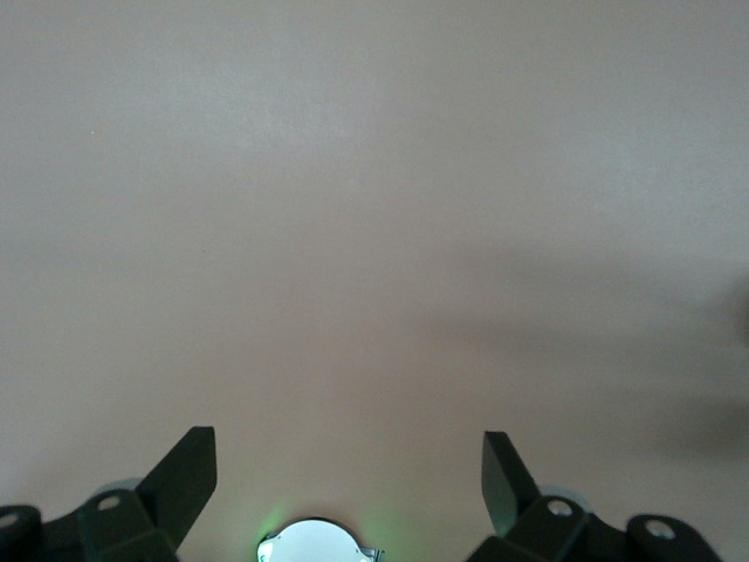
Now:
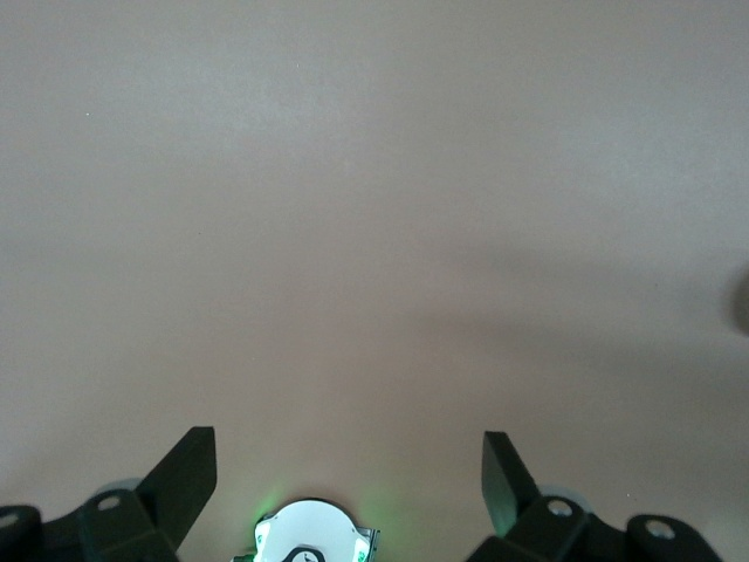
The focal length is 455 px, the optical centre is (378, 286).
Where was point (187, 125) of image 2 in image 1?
[192, 143]
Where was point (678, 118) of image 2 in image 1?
[687, 136]
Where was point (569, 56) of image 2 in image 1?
[576, 74]
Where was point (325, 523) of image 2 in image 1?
[329, 544]
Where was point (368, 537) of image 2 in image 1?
[372, 558]
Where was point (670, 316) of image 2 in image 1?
[679, 335]
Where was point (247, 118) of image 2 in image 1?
[251, 136]
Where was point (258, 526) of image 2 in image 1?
[260, 546]
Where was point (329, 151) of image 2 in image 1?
[333, 169]
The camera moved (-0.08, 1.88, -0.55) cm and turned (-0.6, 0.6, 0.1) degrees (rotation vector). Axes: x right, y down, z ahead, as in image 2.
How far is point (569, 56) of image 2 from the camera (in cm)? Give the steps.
Match in image 1: (576, 74)
Lens distortion: small
Without the rotation = (576, 74) rotated by (0.6, -0.6, -0.1) degrees = (571, 69)
Shift in y = 69 - 56 = 13 px
Pixels from centre = 69 - 286 = -217 px
Depth = (focal length * move down - pixels from centre * move ahead) / shift = (455 * 1.88 - (-217) * (-0.55)) / 13 = (855.4 - 119.35) / 13 = 736.05 / 13 = 56.6 cm
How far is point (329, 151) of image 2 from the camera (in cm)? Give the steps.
Match in image 1: (333, 169)
Lens distortion: small
Without the rotation = (333, 169) rotated by (0.6, -0.6, -0.1) degrees = (328, 164)
Shift in y = 164 - 151 = 13 px
Pixels from centre = 164 - 286 = -122 px
Depth = (focal length * move down - pixels from centre * move ahead) / shift = (455 * 1.88 - (-122) * (-0.55)) / 13 = (855.4 - 67.1) / 13 = 788.3 / 13 = 60.6 cm
